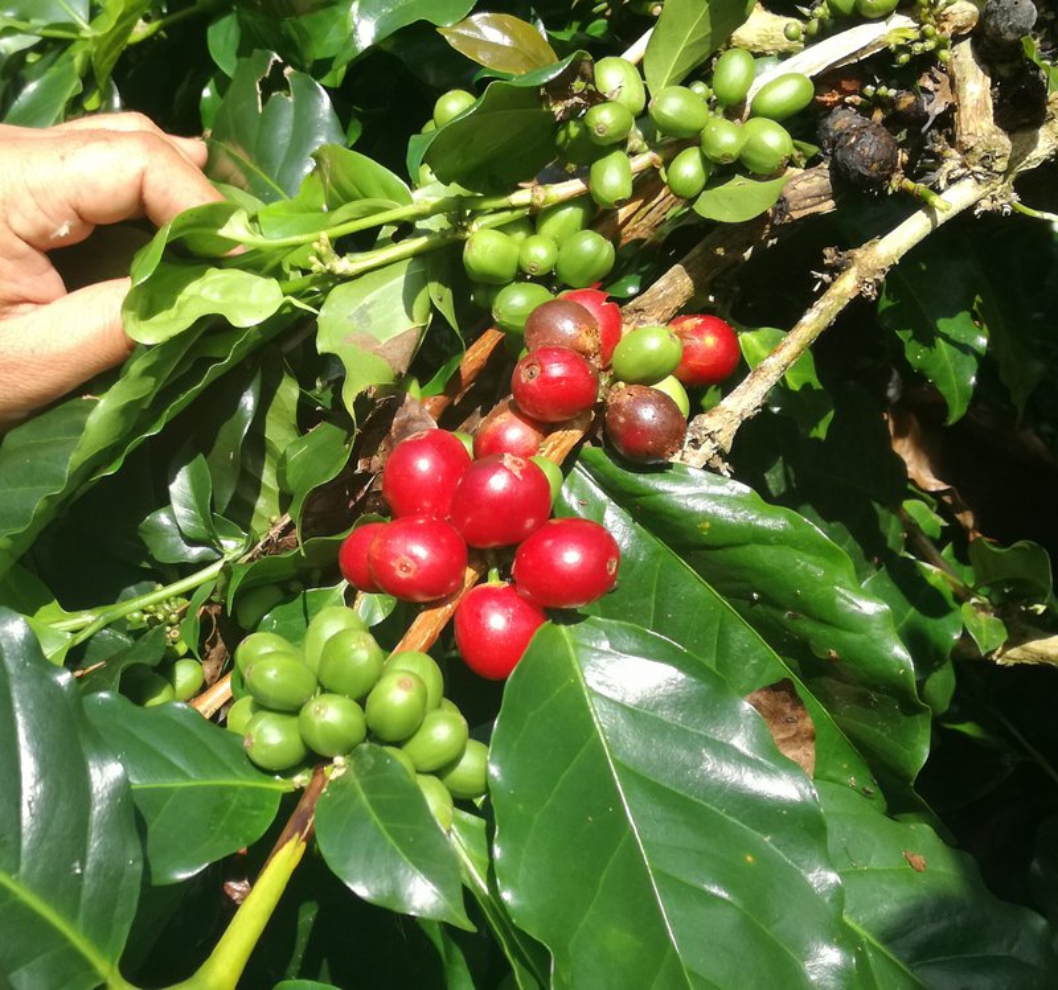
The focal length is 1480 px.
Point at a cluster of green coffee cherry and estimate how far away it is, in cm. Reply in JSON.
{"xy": [352, 706], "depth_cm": 21.4}
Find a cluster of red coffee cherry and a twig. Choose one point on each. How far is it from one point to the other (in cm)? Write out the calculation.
Cluster of red coffee cherry: pixel (487, 522), depth ≈ 22.2 cm
Twig: pixel (817, 320), depth ≈ 24.2 cm
Offset across the image ≈ 6.3 cm
Depth offset = 24.2 - 22.2 = 2.0 cm
Total distance = √(offset across the image² + depth offset²) = √(6.3² + 2.0²) = 6.6 cm
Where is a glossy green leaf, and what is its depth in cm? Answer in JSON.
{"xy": [787, 598], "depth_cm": 23.7}
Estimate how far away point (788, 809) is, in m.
0.22
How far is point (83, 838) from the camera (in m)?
0.20
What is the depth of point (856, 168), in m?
0.26
